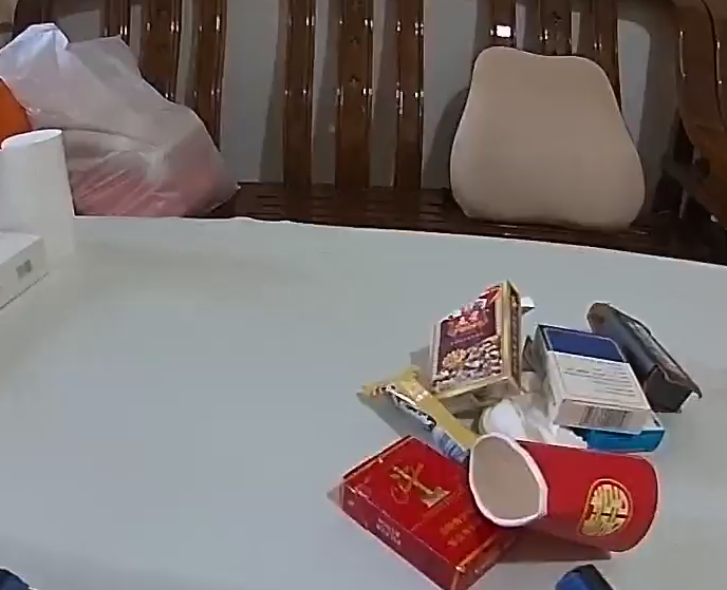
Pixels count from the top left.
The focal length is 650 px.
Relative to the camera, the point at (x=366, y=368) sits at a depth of 46 cm.
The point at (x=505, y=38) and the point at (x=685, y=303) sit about 103 cm from each other.
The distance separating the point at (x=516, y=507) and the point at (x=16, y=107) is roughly 109 cm.
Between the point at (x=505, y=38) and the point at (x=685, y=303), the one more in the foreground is the point at (x=685, y=303).
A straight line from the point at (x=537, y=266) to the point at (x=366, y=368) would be 25 cm long.
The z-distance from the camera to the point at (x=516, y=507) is 28 cm.
